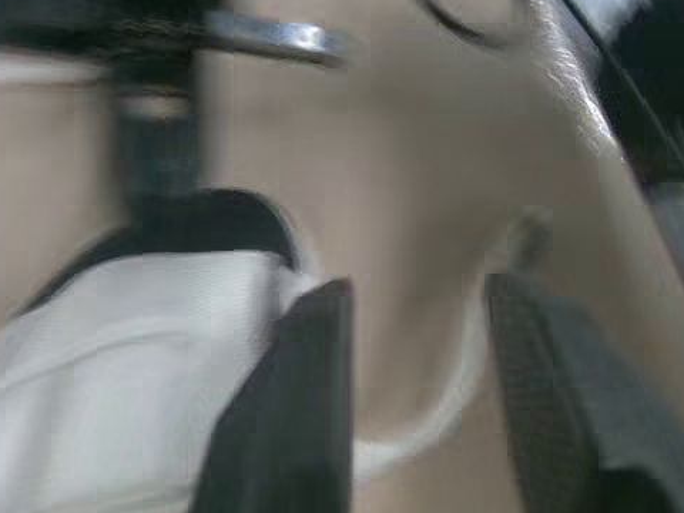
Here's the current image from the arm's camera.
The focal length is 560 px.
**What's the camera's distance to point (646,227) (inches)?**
8.2 in

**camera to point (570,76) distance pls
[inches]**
10.5 in

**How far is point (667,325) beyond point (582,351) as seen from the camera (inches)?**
4.6 in

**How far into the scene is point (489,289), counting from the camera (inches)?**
3.7 in

